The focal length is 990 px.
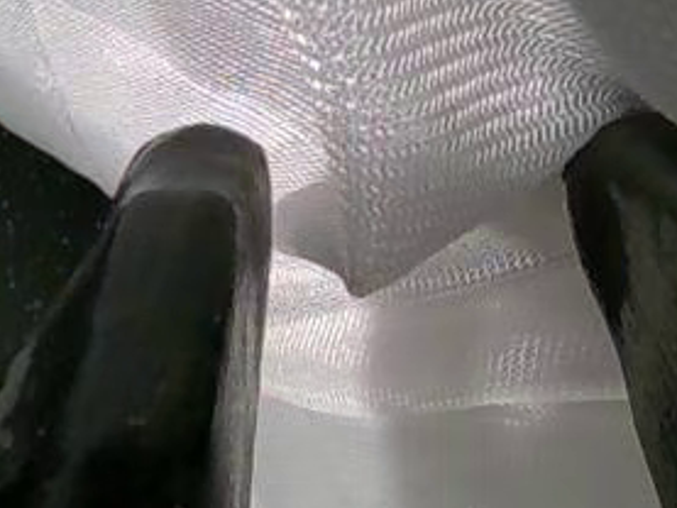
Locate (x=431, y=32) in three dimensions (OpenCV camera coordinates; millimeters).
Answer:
(8, -18, 79)

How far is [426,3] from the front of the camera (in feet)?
0.252

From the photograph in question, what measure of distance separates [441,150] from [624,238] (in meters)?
0.017

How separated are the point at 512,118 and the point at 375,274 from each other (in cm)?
2.5

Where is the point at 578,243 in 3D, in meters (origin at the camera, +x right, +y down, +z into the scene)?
(0.022, -0.001, 0.094)

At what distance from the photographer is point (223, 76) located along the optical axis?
0.337 ft

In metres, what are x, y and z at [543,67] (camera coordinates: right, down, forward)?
(0.017, -0.015, 0.082)

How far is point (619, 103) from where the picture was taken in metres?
0.085

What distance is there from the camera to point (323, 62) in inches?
3.19

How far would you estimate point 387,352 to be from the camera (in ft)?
0.498

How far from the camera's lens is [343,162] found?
0.088m

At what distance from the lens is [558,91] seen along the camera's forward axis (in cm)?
8.4

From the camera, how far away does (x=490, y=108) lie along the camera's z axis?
8.5cm

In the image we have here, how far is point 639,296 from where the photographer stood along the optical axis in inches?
3.18
